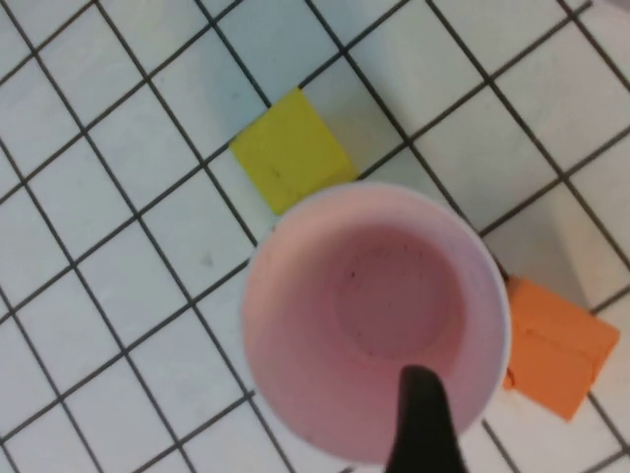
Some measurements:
- the surface at (539, 86) camera range: 9 inches
- lens-to-surface at (407, 415) distance: 4 inches
- the surface at (206, 222) ↔ the surface at (433, 96) distance: 4 inches
- depth reading for the surface at (206, 222): 11 inches
- estimated depth of the surface at (433, 96): 10 inches
- the surface at (173, 198) distance to camera: 11 inches
- measured distance the surface at (219, 35) to the surface at (407, 415): 9 inches
- the surface at (219, 35) depth (from camera): 11 inches
